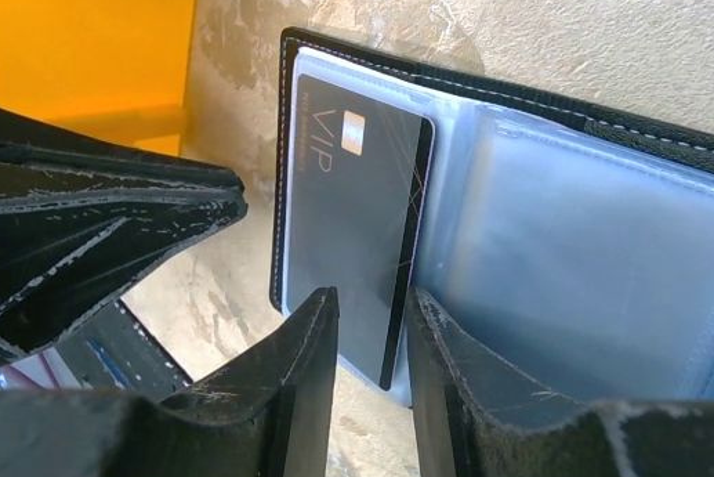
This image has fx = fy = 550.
Which side of the thin credit card seen at (x=361, y=150), right or left in the image, would need padding to protect it from a sideways knock against the wallet seen at (x=619, y=252)?
Answer:
right
In a horizontally flipped copy of this image, which side of the wallet seen at (x=619, y=252) would the thin credit card seen at (x=361, y=150) be on, left or right?
Answer:
right
